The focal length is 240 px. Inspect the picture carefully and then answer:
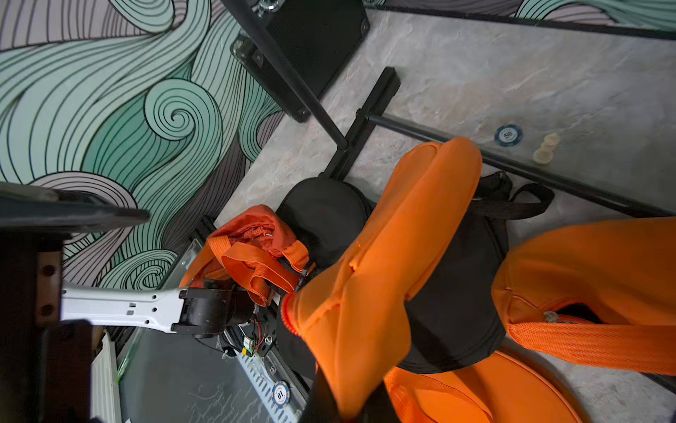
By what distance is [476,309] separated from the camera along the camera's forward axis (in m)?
0.31

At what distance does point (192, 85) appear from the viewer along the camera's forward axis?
53.3cm

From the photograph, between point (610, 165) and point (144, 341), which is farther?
point (144, 341)

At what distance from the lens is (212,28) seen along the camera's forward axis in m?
0.52

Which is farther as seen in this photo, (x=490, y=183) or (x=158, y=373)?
(x=158, y=373)

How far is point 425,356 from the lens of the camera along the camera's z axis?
32.9 centimetres

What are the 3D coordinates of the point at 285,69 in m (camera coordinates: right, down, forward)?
(-0.081, -0.179, 0.327)

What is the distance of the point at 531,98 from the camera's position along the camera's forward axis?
1.367 feet

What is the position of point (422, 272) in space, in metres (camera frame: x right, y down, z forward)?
(0.033, 0.025, 0.101)

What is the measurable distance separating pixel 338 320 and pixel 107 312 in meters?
0.45

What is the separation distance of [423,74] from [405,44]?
10.7 cm

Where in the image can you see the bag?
[402, 238]

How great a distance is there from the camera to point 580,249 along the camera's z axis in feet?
0.90

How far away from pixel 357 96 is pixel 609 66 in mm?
448

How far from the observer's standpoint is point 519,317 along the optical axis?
0.692 feet

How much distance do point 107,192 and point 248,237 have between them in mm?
313

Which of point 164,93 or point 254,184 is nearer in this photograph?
point 164,93

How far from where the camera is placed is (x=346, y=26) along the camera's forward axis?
1.864 ft
